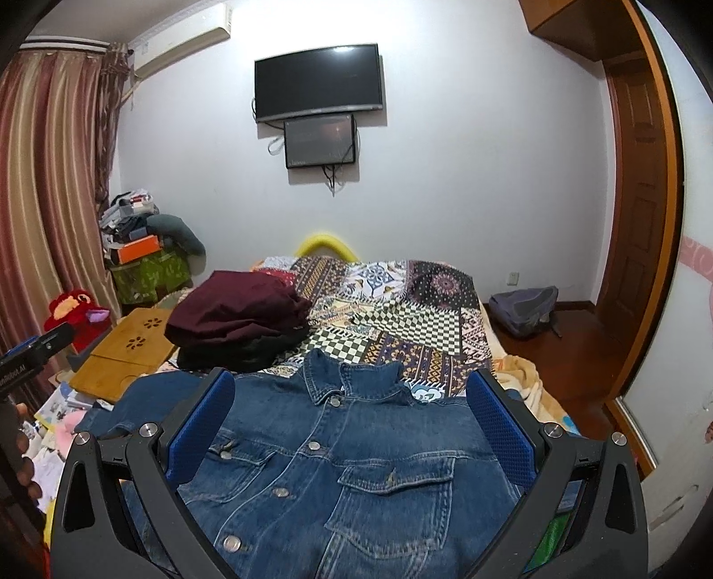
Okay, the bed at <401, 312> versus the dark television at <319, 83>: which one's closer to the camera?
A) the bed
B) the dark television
A
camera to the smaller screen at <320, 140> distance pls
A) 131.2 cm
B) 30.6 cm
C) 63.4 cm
A
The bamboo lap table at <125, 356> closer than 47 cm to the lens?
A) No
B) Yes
A
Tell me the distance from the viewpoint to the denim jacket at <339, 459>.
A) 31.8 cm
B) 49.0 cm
A
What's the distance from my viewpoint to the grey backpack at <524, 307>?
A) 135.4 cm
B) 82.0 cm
A
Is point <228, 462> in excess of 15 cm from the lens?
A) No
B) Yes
B
